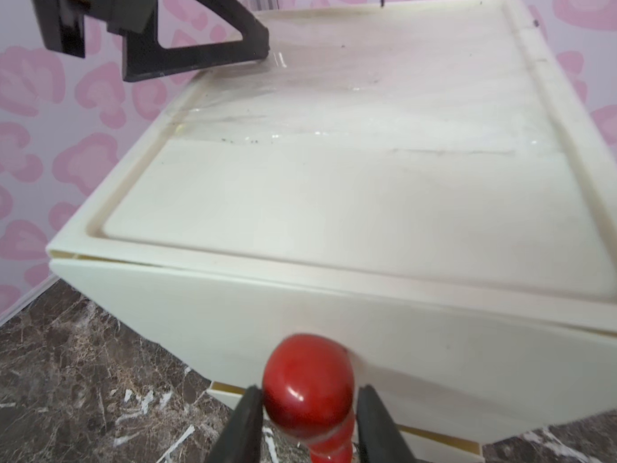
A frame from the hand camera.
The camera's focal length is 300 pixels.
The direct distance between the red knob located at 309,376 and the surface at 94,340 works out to 34.2cm.
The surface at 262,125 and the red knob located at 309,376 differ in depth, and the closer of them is the red knob located at 309,376.
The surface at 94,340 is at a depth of 32.8cm.
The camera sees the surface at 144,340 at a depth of 32.2cm.
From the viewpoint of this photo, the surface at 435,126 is 12.2cm away.
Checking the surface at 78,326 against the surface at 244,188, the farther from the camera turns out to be the surface at 78,326.
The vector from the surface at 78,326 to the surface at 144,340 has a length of 9.0cm.
